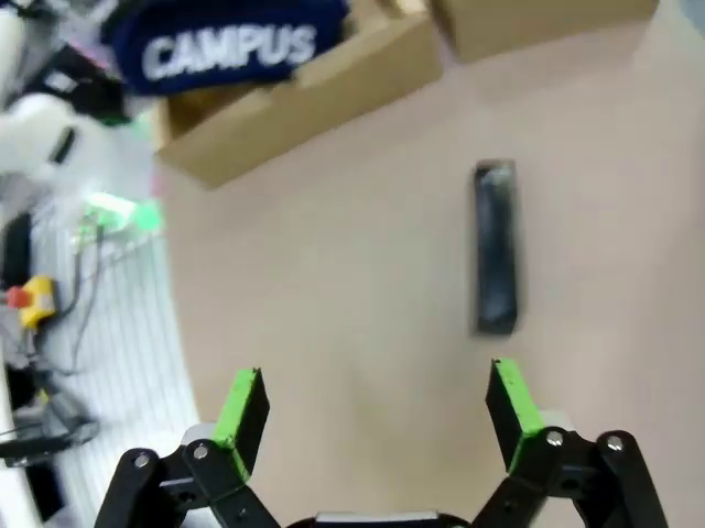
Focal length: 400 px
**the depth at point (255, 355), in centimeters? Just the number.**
32.9

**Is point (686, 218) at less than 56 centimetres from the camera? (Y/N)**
Y

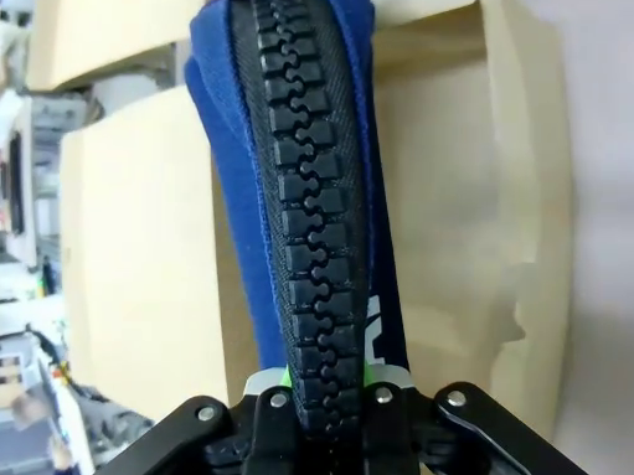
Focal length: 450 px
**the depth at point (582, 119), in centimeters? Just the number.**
18.8

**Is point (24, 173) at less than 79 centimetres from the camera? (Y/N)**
N

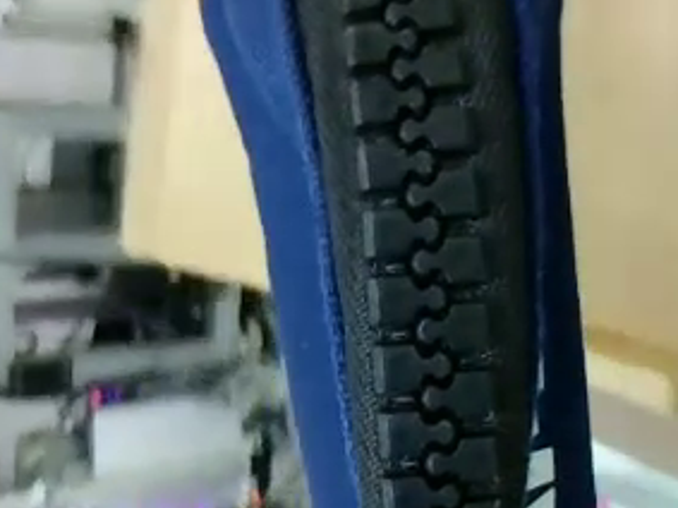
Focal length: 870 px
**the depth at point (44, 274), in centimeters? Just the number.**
187.8

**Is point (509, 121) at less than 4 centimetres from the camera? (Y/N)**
N

